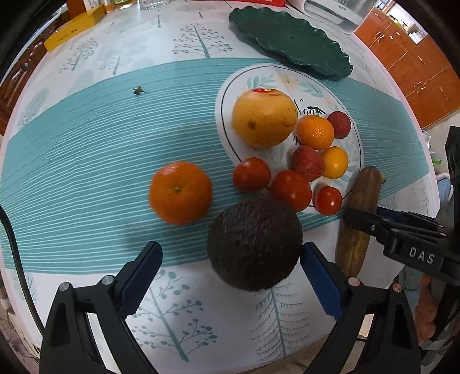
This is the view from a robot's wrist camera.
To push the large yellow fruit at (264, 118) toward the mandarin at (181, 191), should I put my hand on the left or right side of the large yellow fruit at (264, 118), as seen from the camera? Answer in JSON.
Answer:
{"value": "right"}
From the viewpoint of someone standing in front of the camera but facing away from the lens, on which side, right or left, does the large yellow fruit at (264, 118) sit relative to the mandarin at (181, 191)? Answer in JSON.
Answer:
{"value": "right"}
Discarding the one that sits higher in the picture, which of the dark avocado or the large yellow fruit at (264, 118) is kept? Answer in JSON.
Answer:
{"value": "the dark avocado"}
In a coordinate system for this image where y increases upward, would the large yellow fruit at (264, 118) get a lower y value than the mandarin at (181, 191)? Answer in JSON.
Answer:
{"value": "no"}
